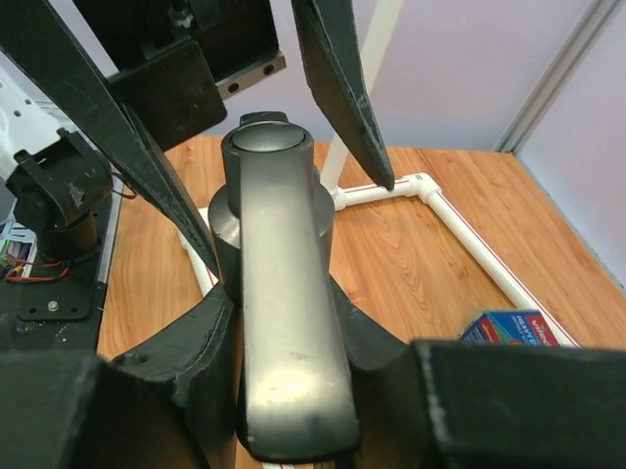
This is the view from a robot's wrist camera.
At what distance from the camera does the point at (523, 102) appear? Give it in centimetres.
About 82.1 cm
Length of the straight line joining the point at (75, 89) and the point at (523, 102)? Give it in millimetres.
About 858 mm
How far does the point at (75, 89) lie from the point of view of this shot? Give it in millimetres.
About 136 mm
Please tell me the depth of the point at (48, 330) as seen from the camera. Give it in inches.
About 15.8 in
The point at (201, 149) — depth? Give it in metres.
About 0.652 m
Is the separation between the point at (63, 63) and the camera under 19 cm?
Yes
